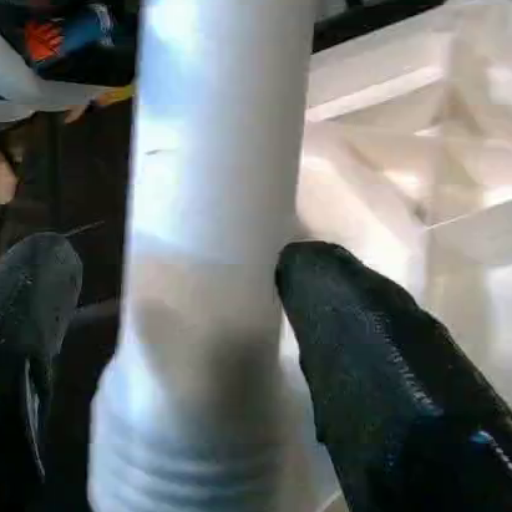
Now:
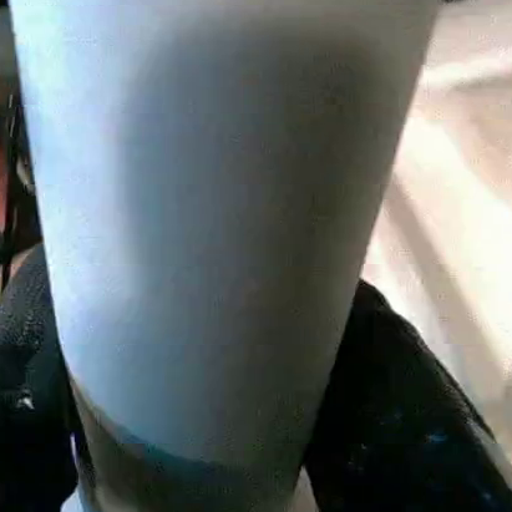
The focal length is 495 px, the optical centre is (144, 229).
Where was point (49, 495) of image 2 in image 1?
on the gripper
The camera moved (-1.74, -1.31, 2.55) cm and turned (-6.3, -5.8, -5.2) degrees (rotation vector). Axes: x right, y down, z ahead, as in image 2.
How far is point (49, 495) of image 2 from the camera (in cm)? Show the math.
Same point in image 1: it moves with the camera, so can't triangulate
Depth by eye ~ 7.0 cm
